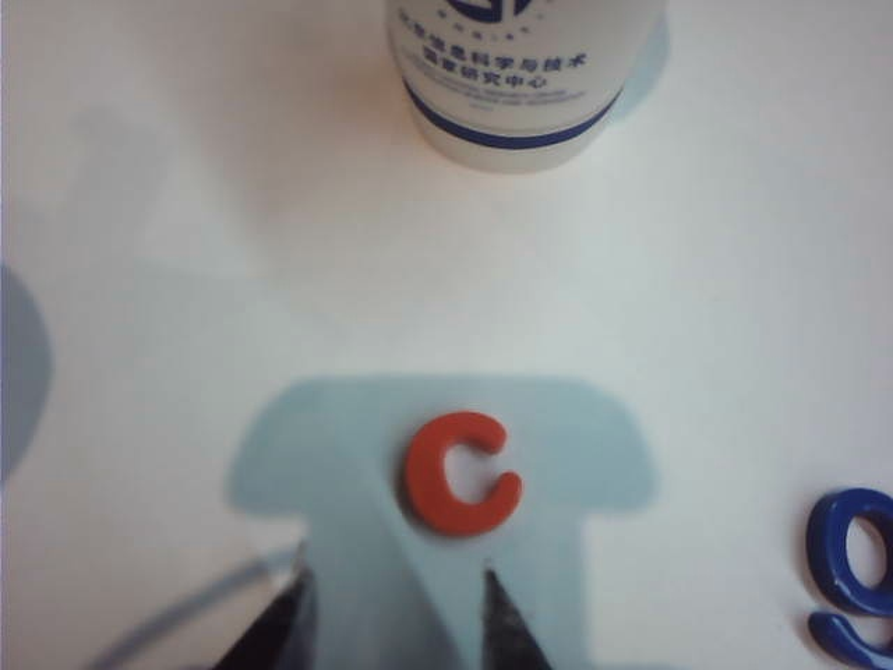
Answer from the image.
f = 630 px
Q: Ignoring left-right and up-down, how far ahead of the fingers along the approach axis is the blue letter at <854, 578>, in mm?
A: 16 millimeters
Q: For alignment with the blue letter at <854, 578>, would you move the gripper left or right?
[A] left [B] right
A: [B]
